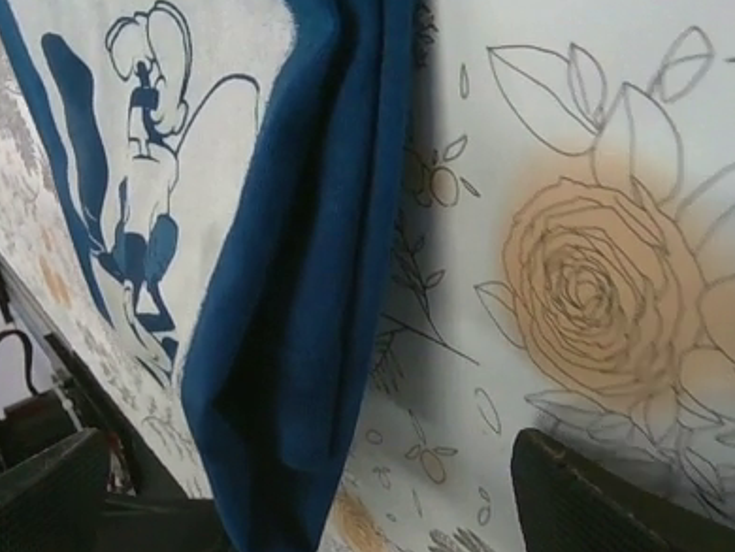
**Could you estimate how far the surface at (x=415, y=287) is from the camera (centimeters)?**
17cm

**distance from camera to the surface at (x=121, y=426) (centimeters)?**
51cm

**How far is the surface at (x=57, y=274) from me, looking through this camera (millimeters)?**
513mm

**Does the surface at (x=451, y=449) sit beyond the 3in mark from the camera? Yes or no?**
yes

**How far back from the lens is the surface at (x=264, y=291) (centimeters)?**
15cm

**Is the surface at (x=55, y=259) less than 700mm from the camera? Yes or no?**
yes

